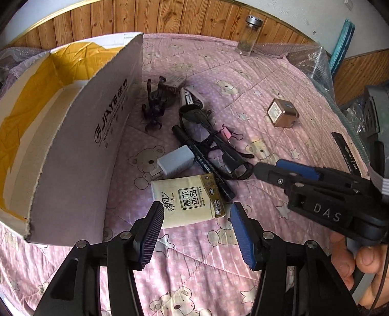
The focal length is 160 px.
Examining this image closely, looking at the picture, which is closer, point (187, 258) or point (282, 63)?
point (187, 258)

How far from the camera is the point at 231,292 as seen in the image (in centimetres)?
13.1

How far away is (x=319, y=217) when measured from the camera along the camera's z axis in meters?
0.072

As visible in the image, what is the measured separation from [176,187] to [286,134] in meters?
0.262

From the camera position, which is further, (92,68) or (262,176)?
(92,68)

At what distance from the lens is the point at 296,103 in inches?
15.20

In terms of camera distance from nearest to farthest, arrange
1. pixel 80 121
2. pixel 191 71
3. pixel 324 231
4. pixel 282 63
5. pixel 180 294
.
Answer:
pixel 80 121 → pixel 180 294 → pixel 324 231 → pixel 191 71 → pixel 282 63

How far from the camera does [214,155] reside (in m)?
0.232

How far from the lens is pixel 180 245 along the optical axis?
0.520ft

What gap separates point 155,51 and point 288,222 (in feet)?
1.804

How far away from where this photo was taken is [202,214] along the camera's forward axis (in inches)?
6.32

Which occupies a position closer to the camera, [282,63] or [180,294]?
[180,294]

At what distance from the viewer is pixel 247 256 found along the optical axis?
0.070 m

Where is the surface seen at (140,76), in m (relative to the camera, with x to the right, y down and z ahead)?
(-0.100, -0.152, 0.252)

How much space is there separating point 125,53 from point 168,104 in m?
0.131

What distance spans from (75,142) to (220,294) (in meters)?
0.210

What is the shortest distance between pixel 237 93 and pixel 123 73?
0.257 metres

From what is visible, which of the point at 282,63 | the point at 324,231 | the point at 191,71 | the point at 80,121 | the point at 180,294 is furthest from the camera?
the point at 282,63

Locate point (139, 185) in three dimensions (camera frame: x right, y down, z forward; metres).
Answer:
(-0.070, 0.035, 0.188)

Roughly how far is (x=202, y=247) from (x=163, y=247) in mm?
45

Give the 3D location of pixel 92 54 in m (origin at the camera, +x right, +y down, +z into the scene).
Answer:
(-0.200, -0.206, 0.210)

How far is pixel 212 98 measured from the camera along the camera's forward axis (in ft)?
0.997

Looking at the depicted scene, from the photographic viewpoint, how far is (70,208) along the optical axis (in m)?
0.085
